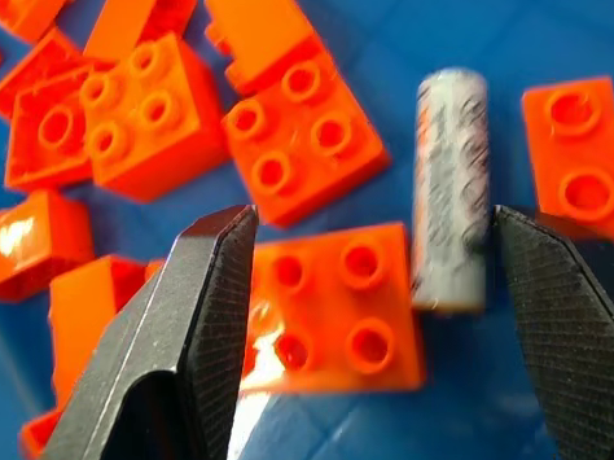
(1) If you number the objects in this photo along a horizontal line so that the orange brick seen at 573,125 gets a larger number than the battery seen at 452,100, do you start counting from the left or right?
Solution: left
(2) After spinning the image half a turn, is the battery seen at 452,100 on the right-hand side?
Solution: no
